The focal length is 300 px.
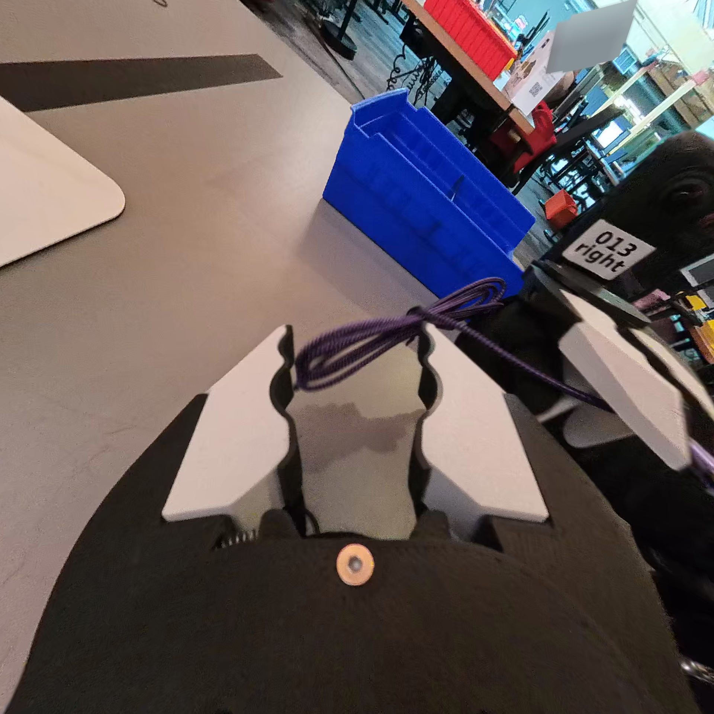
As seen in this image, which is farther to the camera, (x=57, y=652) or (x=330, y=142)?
(x=330, y=142)

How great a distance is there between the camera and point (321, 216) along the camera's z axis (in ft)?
1.199

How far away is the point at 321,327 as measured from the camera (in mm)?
287

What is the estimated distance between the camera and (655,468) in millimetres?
282

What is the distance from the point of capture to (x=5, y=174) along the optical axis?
0.200 m

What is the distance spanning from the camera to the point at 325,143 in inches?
17.76

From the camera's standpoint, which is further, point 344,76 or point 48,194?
point 344,76

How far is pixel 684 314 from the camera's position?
1.819m

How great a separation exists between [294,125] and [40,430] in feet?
1.523

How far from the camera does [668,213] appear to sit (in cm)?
17.0

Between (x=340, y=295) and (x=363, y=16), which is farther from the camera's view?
(x=363, y=16)

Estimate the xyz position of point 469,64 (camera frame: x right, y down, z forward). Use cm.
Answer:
(45.5, -118.4, 121.3)

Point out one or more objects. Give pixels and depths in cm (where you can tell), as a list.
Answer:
- purple braided USB-C cable [347, 355]
- grey table [193, 270]: 24.4 cm
- blue plastic bin [405, 193]: 33.2 cm

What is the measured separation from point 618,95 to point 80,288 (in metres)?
7.440

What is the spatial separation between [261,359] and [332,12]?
463.2 centimetres

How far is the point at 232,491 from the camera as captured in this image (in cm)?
6.4

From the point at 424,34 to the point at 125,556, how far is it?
6.048ft

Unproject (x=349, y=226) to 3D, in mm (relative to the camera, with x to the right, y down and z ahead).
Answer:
(-10, -169, 386)
